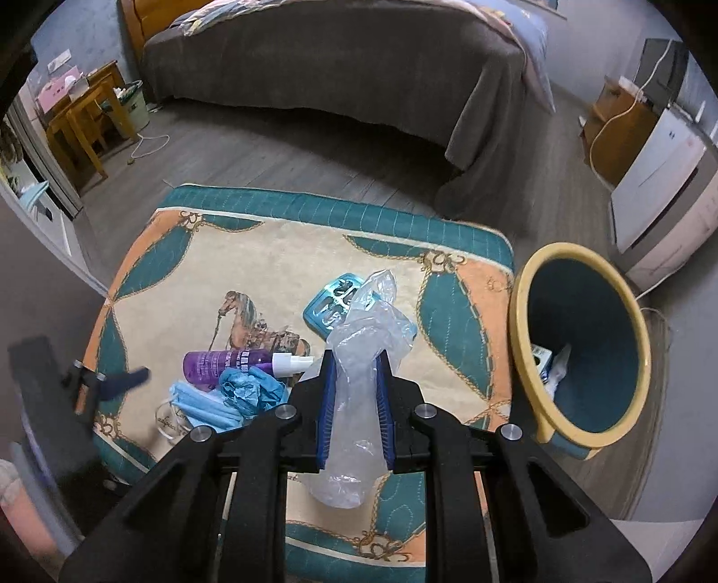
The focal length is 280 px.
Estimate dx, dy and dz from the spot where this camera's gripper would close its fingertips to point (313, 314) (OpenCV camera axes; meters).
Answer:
(-0.042, -0.016, 0.140)

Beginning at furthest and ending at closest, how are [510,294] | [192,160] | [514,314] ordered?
[192,160] → [510,294] → [514,314]

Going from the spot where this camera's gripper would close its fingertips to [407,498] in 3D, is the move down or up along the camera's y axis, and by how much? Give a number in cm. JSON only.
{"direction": "down", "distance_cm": 13.8}

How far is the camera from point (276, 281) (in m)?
0.288

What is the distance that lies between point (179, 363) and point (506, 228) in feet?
2.434

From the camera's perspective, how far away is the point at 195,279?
11.37 inches

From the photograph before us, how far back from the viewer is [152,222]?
12.71 inches

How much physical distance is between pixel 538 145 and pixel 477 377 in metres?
1.190

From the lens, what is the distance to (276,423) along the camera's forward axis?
0.236 feet

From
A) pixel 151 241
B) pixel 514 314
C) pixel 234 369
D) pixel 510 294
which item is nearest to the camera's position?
pixel 234 369

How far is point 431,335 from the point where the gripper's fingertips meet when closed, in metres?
0.147

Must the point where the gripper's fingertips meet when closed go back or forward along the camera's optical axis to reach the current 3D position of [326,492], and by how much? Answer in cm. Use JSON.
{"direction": "back", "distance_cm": 2.6}

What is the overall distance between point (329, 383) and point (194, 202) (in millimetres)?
361

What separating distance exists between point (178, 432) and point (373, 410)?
8.87 inches

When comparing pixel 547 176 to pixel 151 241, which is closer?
pixel 151 241

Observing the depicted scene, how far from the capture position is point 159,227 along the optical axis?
1.039ft

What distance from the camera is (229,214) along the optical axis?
0.322 metres

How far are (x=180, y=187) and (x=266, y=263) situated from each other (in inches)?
9.23

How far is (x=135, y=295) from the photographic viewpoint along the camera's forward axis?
0.275 meters

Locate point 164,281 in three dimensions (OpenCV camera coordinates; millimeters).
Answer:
(-239, -15, 286)

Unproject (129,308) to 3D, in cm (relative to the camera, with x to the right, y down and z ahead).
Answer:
(-28.8, 1.9, 26.6)

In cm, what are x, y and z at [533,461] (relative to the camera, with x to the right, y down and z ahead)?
(4.8, 4.5, 5.3)

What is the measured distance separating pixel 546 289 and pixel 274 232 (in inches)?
14.96

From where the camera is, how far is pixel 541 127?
0.994 metres

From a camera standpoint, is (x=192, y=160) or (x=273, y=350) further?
(x=192, y=160)

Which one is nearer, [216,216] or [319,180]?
[216,216]

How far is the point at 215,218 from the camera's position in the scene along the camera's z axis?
0.321 meters
